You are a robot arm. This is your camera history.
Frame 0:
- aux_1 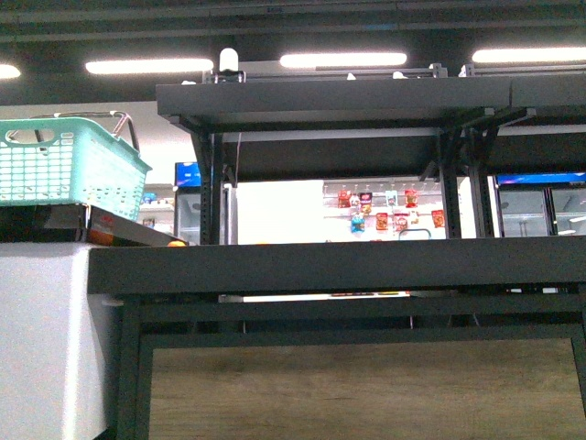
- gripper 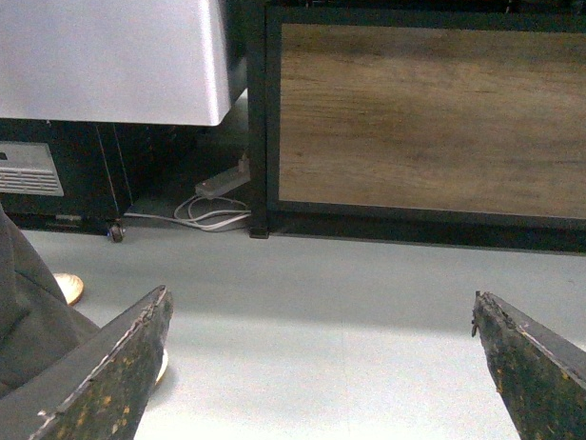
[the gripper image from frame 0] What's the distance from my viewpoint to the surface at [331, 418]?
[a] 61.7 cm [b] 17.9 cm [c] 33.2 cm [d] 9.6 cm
a
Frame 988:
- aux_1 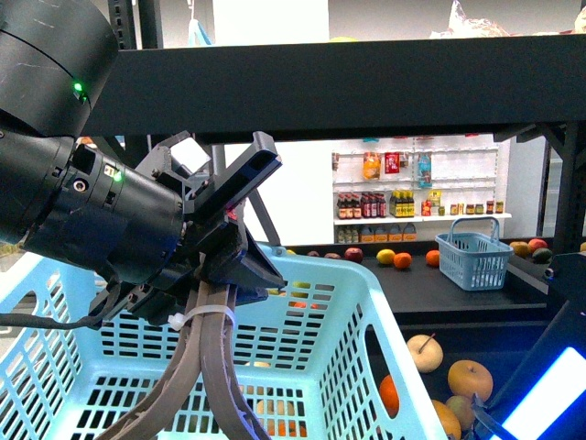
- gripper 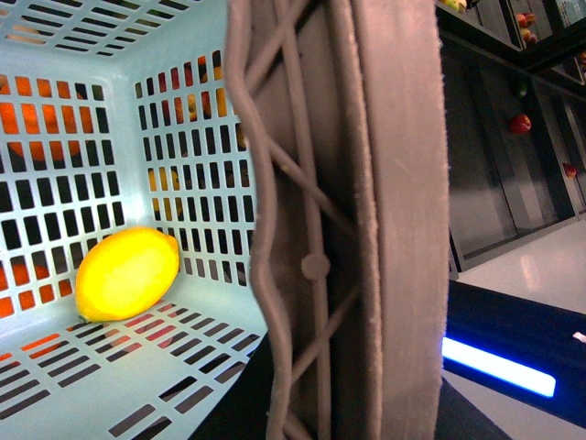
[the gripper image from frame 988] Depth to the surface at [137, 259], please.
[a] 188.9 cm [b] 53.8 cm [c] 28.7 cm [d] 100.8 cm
c
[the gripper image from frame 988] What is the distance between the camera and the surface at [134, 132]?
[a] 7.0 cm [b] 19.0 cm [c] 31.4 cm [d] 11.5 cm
c
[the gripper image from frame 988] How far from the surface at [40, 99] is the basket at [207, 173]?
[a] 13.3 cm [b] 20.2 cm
a
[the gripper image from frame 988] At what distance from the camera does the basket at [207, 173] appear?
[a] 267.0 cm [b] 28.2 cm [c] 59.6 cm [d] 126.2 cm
b
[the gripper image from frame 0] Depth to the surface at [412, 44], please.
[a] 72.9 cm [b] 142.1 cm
a
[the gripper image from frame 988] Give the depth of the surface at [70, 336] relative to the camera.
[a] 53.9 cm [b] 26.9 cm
b
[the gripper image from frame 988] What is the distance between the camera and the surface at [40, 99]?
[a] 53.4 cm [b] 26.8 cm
b
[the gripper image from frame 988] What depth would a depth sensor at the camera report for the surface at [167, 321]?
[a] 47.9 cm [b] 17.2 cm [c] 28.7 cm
c
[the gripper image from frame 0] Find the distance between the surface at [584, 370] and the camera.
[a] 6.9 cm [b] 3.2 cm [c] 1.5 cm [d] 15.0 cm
a
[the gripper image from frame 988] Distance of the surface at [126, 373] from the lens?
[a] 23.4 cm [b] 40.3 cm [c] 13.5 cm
a
